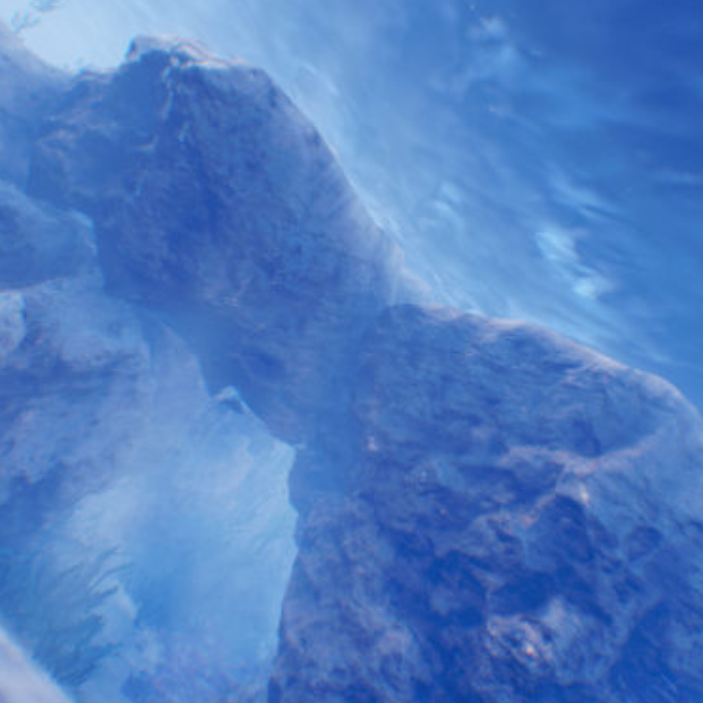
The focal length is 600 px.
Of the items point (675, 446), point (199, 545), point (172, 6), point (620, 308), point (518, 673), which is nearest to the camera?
point (518, 673)

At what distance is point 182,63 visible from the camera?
329 inches

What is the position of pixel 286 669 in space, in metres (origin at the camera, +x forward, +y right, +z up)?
(9.00, -0.84, -4.35)

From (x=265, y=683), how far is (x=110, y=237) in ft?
23.9

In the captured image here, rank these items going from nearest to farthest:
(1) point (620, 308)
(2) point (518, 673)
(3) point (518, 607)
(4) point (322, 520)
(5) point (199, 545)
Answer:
(2) point (518, 673) → (3) point (518, 607) → (4) point (322, 520) → (1) point (620, 308) → (5) point (199, 545)

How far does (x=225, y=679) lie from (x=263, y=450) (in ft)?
21.5

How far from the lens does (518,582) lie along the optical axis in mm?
7986

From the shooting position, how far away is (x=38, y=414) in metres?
9.34

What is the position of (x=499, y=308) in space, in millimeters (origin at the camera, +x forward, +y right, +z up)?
(20130, 5108, 1531)

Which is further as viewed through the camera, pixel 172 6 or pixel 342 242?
pixel 172 6

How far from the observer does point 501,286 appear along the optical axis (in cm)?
1858

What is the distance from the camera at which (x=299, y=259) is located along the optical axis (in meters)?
9.23

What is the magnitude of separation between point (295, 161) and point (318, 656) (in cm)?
691

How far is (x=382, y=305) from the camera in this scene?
1089cm

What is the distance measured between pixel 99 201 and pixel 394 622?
746 cm

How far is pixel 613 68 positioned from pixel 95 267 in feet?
28.8

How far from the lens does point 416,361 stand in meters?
9.89

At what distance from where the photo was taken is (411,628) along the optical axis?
835cm

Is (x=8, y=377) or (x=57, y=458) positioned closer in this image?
(x=8, y=377)

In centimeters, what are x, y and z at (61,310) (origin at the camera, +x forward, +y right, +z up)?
(905, -410, 65)

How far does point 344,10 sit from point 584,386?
10690 millimetres

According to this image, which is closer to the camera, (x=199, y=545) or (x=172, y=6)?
(x=199, y=545)

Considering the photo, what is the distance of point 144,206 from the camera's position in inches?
354
